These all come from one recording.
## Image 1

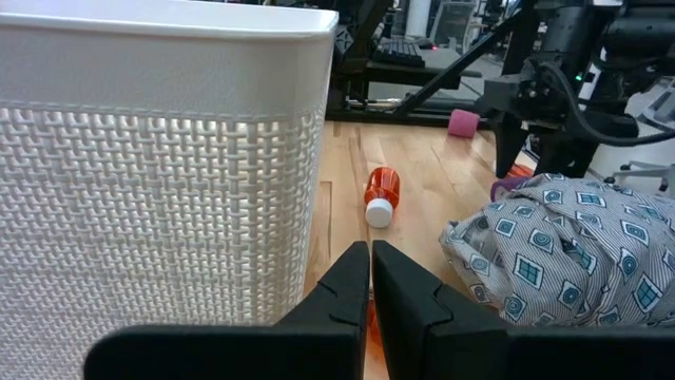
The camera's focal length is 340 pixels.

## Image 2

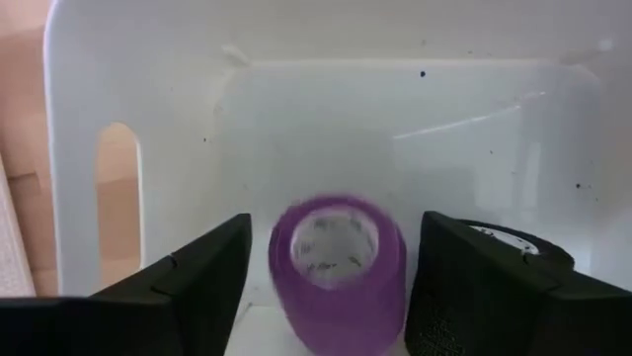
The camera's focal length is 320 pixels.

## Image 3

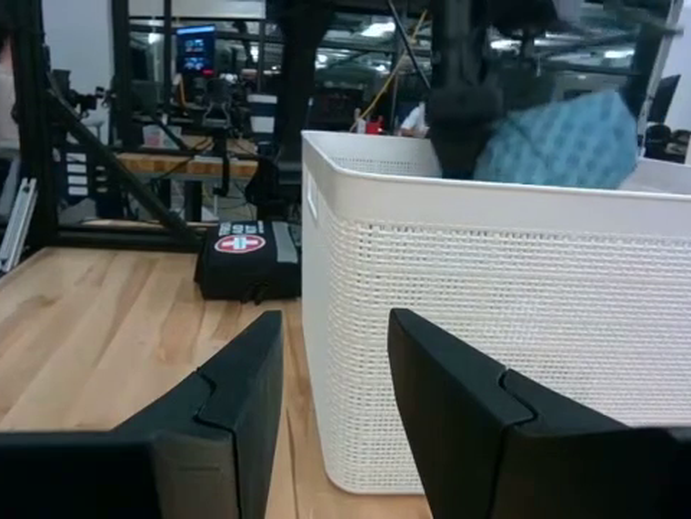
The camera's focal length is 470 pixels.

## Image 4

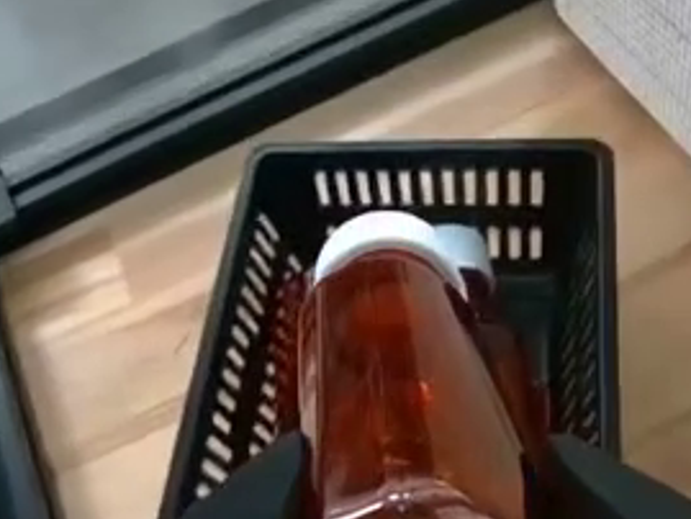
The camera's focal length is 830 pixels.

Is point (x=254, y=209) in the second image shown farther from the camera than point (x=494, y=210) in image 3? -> No.
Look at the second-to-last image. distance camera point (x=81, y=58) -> Approx. 3.093 meters.
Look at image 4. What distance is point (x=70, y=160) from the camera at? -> Approx. 0.333 meters.
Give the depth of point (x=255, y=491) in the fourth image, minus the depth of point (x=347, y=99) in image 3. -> -3.963 meters.
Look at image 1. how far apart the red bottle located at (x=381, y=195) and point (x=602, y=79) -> Approx. 0.263 meters.
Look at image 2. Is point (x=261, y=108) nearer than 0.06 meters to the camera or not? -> No.
